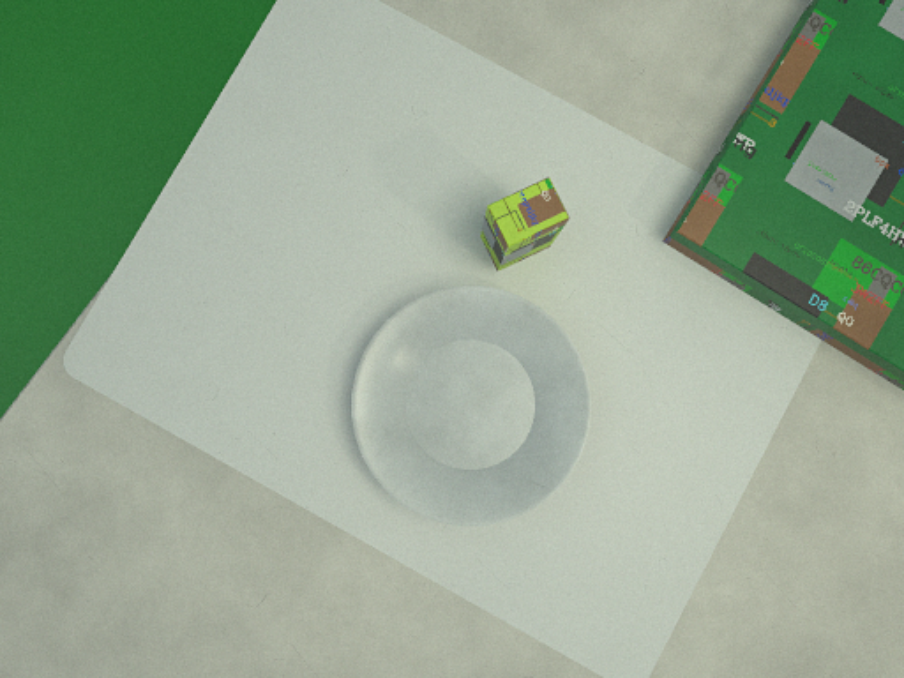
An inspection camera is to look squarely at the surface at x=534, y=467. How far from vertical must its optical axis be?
26 deg
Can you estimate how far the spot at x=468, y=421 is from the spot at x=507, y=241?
0.12 m
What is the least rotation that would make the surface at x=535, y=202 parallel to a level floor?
0 deg
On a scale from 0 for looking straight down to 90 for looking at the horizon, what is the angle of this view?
5 deg
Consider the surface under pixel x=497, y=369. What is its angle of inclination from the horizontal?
0 deg
